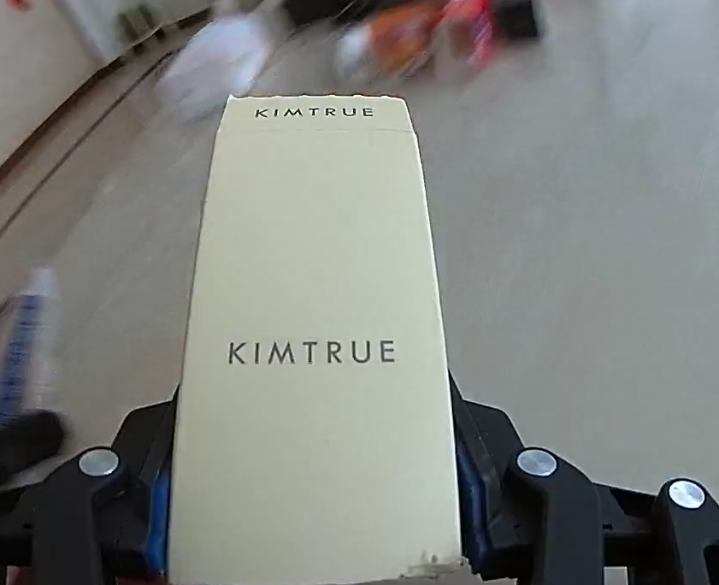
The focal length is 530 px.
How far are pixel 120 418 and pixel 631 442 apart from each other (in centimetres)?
25.7

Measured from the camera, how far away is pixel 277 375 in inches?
3.37

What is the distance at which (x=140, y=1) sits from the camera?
3.019 m

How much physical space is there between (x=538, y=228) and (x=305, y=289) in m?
0.197

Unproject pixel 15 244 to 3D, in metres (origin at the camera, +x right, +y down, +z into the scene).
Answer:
(-1.534, -0.178, 1.980)

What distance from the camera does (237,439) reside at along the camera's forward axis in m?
0.080

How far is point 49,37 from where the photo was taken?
108.18 inches

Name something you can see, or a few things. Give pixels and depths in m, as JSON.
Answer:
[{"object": "orange box", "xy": [400, 30], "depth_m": 0.410}, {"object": "red box", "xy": [468, 21], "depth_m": 0.364}, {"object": "black box", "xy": [515, 8], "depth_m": 0.378}, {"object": "marble table", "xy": [652, 222], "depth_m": 0.231}, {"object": "pale yellow KIMTRUE box", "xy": [315, 342], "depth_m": 0.089}]

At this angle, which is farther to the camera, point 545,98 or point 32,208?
point 32,208

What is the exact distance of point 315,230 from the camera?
0.101 meters

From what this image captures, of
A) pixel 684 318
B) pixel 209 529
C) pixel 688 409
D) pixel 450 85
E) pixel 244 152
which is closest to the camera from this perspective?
pixel 209 529

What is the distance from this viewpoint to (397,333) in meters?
0.091

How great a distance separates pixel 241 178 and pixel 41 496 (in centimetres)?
7.4

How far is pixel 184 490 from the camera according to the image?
0.075m

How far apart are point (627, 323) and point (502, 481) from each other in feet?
0.509

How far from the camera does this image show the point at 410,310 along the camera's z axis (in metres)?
0.093

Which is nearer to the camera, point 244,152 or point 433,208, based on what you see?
point 244,152

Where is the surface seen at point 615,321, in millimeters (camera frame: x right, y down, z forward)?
(111, 15, 207)
